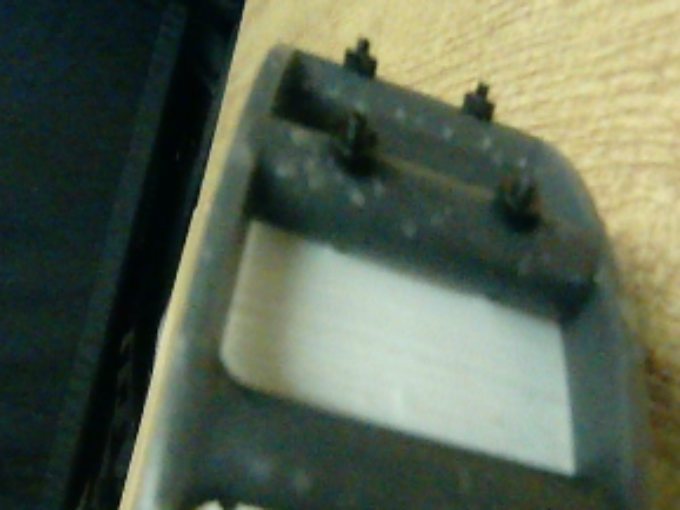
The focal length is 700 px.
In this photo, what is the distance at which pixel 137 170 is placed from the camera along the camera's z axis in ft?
1.768

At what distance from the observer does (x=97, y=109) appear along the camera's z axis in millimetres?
531

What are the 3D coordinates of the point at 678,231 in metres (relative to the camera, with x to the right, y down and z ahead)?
(0.037, -0.003, 0.073)

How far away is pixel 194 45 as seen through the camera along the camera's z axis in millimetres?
550

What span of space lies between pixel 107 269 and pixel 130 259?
1.9cm

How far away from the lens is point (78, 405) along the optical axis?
0.530 m

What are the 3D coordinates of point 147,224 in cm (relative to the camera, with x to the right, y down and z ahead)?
(-14.9, -2.4, 54.8)

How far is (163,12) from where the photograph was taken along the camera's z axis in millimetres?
546

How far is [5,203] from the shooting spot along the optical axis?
512mm

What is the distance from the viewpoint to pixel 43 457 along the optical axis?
52.4 cm

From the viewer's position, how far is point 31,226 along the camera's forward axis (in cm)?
51.8

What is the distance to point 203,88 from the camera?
0.555 meters

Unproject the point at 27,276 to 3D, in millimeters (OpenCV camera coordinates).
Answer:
(-231, 16, 517)
